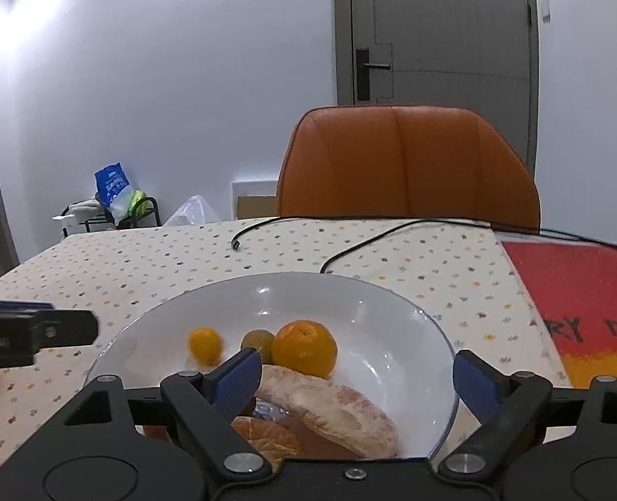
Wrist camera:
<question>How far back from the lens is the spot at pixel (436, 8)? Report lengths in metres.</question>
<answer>1.30 m.</answer>
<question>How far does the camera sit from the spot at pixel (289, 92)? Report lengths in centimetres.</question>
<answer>158 cm.</answer>
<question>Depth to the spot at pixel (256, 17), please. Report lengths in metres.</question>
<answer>1.47 m.</answer>
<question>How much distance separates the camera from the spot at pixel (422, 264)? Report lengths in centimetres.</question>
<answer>37 cm.</answer>
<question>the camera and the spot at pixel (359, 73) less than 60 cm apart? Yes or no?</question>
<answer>No.</answer>
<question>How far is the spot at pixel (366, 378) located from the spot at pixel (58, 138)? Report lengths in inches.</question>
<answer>98 in.</answer>
